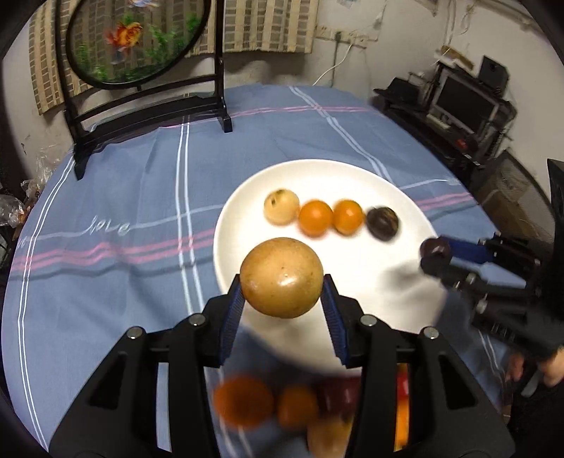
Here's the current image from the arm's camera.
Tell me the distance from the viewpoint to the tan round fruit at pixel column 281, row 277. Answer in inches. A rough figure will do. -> 4 inches
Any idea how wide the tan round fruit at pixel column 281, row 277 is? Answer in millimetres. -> 44 millimetres
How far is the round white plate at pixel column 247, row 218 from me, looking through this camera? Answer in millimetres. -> 233 millimetres
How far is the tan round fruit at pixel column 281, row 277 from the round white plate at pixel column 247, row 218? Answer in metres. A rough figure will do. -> 0.14 metres
